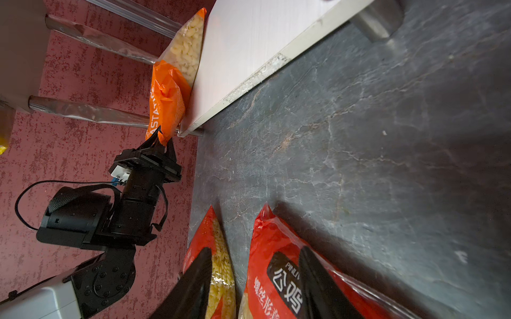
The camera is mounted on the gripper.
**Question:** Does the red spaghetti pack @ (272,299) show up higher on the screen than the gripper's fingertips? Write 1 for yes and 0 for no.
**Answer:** 0

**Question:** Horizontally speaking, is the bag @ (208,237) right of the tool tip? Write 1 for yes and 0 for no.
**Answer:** 0

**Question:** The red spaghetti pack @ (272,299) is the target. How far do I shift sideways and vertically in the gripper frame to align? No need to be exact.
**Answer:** 2 cm right, then 9 cm down

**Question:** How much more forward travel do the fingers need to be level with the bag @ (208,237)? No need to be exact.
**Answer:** 17 cm

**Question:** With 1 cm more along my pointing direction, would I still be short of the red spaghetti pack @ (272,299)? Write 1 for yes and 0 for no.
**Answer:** 1

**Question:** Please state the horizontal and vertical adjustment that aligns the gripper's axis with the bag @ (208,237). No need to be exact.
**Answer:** 8 cm left, then 18 cm down

